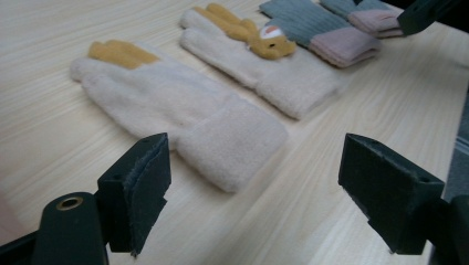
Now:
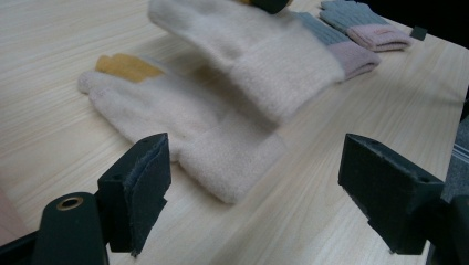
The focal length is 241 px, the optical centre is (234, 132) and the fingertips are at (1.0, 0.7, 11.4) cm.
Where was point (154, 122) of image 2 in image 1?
[150, 109]
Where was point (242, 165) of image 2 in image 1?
[243, 152]
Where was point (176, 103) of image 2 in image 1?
[173, 89]
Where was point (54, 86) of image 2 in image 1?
[45, 74]
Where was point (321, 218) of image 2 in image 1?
[325, 206]
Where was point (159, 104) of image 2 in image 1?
[156, 90]
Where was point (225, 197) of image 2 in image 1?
[225, 185]
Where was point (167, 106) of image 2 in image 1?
[164, 93]
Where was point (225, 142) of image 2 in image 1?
[225, 130]
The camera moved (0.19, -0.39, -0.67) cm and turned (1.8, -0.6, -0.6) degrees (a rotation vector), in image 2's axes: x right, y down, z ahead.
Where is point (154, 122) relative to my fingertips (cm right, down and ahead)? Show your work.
Same point in image 1: (150, 109)
Lens distortion: small
Corrected for the turn = (150, 109) rotated by (-1.8, 0.6, 0.6) degrees = (153, 116)
Parallax in y = 116 - 122 = -6 px, too small to triangulate
Estimated depth: about 19.5 cm
Right of the camera = (x - centre x) * depth / focal length = (154 - 234) * 19.5 / 241 = -6.5 cm
Down from the camera = (y - centre y) * depth / focal length = (122 - 132) * 19.5 / 241 = -0.8 cm
From the fingertips = (right, down, depth) - fingertips = (-6.5, -0.8, 19.5) - (1.0, 0.7, 11.4) = (-7.5, -1.5, 8.1) cm
Would closing now pinch that exact spot? no
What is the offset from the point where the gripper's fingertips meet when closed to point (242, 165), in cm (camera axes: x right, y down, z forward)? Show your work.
Same point in image 1: (243, 152)
Lens distortion: small
Corrected for the turn = (243, 152) rotated by (-1.8, 0.6, 0.6) degrees = (245, 160)
Parallax in y = 160 - 165 = -5 px, too small to triangulate
Estimated depth: about 16.8 cm
Right of the camera = (x - centre x) * depth / focal length = (242 - 234) * 16.8 / 241 = 0.6 cm
Down from the camera = (y - centre y) * depth / focal length = (165 - 132) * 16.8 / 241 = 2.3 cm
From the fingertips = (right, down, depth) - fingertips = (0.6, 2.3, 16.8) - (1.0, 0.7, 11.4) = (-0.4, 1.6, 5.4) cm
Would closing now pinch that exact spot? no
